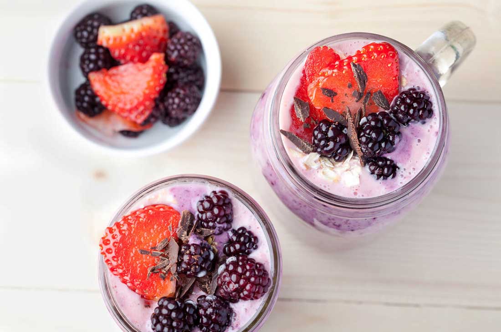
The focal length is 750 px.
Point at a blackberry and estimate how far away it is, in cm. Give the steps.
Position in the image: (242, 278)
Opposite edges: (217, 277), (271, 281)
Apparent size = √((271 - 217)² + (281 - 277)²) = 54 px
True size ≈ 2.3 cm
Depth = focal length · true size / apparent size = 750 · 2.3 / 54 = 31.9 cm
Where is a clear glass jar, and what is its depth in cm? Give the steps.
Position in the image: (357, 208)
Opposite edges: (286, 205), (474, 38)
Apparent size = √((474 - 286)² + (205 - 38)²) = 251 px
True size ≈ 11.5 cm
Depth = focal length · true size / apparent size = 750 · 11.5 / 251 = 34.4 cm
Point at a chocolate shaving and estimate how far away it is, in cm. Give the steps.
Position in the image: (354, 137)
Opposite edges: (346, 107), (361, 165)
Apparent size = √((361 - 346)² + (165 - 107)²) = 60 px
True size ≈ 2.5 cm
Depth = focal length · true size / apparent size = 750 · 2.5 / 60 = 31.2 cm
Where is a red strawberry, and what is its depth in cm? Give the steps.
Position in the image: (135, 240)
Opposite edges: (136, 292), (146, 206)
Apparent size = √((146 - 136)² + (292 - 206)²) = 87 px
True size ≈ 3.8 cm
Depth = focal length · true size / apparent size = 750 · 3.8 / 87 = 32.8 cm
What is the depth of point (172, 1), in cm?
41.8
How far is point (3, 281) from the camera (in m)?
0.425
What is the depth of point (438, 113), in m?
0.323
